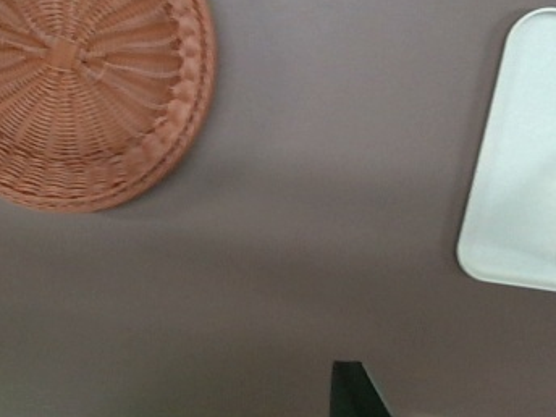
[request] Depth of the point at (236, 370) from the viewer? Round it.
[reply] around 0.69 meters
[request] What distance separates the point at (422, 110) from the camera? Round it.
[reply] around 0.62 meters
[request] The point at (249, 412) vs the point at (99, 157), which is nearer the lens?
[reply] the point at (99, 157)
[request] I want to know how far the point at (521, 199) is from the camera. Round it.
[reply] around 0.64 meters
[request] For the log: distance between the point at (422, 110) and the point at (521, 199)? Round it.
[reply] around 0.13 meters
